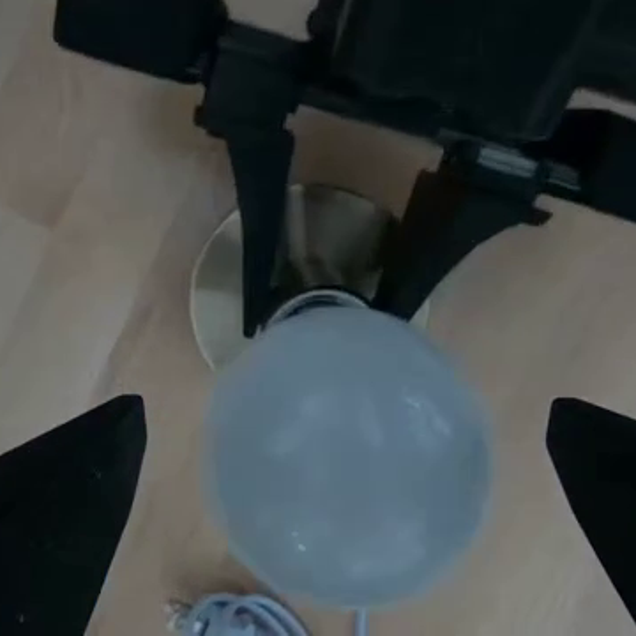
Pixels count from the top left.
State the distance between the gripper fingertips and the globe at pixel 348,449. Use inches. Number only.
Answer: 0.3
